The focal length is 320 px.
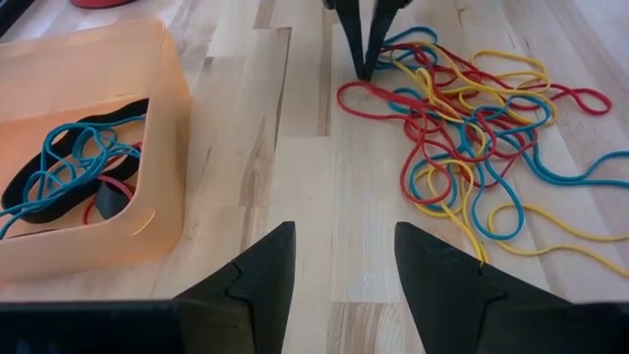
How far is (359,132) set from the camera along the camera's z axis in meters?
0.258

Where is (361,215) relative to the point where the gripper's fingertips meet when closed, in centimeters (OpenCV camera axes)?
(2.0, 0.6, 11.0)

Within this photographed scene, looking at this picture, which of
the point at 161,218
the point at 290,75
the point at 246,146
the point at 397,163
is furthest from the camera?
the point at 290,75

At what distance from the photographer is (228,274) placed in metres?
0.068

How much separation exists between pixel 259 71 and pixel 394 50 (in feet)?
0.432

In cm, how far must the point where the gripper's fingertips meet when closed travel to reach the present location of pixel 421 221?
12.0

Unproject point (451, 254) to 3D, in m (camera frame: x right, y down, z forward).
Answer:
(0.033, 0.018, 0.079)

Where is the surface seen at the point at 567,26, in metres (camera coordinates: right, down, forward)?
(0.242, -0.149, 0.305)

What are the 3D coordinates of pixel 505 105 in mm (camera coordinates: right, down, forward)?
(151, -59, 253)

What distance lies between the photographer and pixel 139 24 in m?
0.253

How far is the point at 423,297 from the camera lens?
0.084 meters

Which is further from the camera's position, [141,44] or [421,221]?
[141,44]

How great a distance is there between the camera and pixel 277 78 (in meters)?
0.301

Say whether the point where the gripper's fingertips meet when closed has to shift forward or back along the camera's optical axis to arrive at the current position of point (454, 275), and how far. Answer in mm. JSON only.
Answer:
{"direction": "back", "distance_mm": 41}

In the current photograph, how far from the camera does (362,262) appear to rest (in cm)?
20.3

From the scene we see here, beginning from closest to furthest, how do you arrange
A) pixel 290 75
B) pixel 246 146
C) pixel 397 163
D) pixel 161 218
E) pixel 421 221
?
pixel 161 218, pixel 421 221, pixel 397 163, pixel 246 146, pixel 290 75

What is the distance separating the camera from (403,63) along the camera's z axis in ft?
0.969

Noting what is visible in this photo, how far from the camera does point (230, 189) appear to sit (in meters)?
0.240

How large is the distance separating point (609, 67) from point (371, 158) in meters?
0.228

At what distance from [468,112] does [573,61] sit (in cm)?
12.0

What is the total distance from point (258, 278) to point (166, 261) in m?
0.176

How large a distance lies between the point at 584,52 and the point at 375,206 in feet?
0.813

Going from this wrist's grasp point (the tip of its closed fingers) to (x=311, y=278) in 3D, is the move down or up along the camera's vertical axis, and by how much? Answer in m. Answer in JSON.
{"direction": "down", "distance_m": 0.043}

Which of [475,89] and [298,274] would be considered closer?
[298,274]

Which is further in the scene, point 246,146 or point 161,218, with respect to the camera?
point 246,146

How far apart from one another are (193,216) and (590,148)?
0.968ft

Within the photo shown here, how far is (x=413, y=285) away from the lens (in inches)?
3.53
